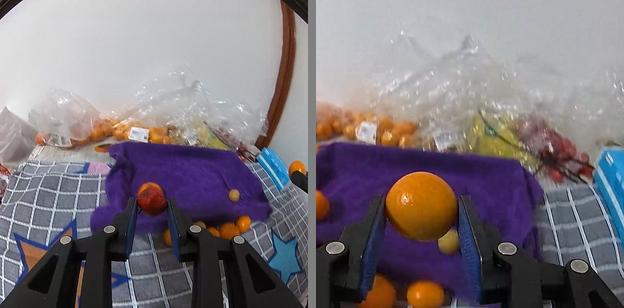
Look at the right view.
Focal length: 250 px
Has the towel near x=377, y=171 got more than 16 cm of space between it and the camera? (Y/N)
Y
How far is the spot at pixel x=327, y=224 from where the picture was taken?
about 27.6 cm
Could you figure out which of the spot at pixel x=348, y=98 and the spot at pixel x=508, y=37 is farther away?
the spot at pixel x=348, y=98
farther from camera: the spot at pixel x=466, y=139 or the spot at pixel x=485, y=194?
the spot at pixel x=466, y=139
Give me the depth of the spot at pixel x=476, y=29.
about 44.0 cm
